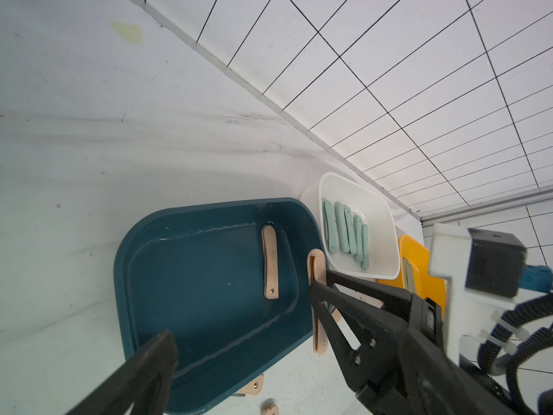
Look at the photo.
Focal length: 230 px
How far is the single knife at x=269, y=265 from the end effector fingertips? 23.4 cm
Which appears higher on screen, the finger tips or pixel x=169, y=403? the finger tips
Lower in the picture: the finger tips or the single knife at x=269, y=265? the finger tips
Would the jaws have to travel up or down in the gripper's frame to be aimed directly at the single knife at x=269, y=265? down
